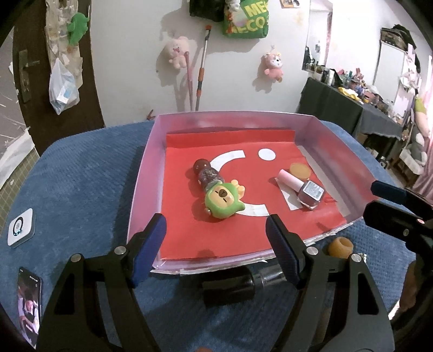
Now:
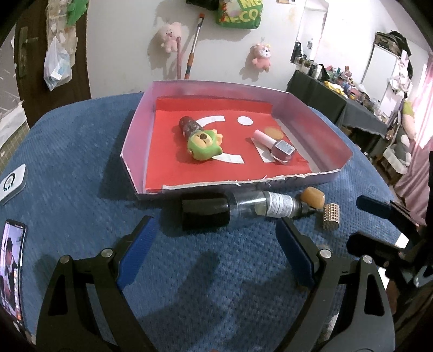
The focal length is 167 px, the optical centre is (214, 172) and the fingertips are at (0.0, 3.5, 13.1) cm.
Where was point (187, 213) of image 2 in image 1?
[208, 290]
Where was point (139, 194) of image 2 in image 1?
[154, 272]
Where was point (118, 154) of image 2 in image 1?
[128, 210]
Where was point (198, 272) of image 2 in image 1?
[221, 340]
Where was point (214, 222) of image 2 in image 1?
[238, 298]
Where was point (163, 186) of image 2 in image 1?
[180, 271]
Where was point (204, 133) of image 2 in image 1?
[223, 188]
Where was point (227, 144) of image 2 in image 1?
[250, 191]
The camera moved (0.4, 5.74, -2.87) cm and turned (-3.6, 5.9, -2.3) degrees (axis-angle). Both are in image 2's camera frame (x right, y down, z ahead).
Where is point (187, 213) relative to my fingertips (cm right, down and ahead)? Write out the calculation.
In image 1: (208, 290)
Lens distortion: too large to triangulate
Estimated depth ≈ 14.0 cm
Right of the camera = (x - centre x) * depth / focal length = (187 - 214) * 14.0 / 167 = -2.3 cm
Down from the camera = (y - centre y) * depth / focal length = (213 - 172) * 14.0 / 167 = 3.4 cm
Offset = (right, down, depth) - fingertips = (-2.3, 3.4, 14.0) - (0.0, 3.5, 13.1) = (-2.3, -0.1, 0.9) cm
Would closing now pinch that exact spot? maybe
